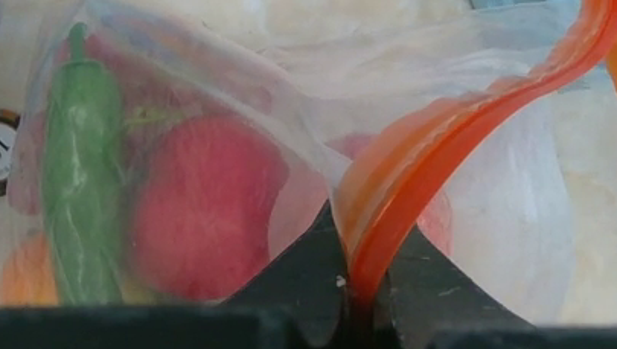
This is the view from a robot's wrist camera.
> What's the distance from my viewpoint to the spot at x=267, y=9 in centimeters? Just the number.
36.0
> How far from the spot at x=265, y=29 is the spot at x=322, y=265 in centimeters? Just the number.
27.9
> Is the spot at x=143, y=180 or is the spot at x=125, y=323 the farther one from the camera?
spot at x=143, y=180
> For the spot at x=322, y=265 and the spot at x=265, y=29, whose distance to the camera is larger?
spot at x=265, y=29
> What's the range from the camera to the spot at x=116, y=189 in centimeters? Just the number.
28.3
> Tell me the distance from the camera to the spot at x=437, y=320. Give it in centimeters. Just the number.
7.7
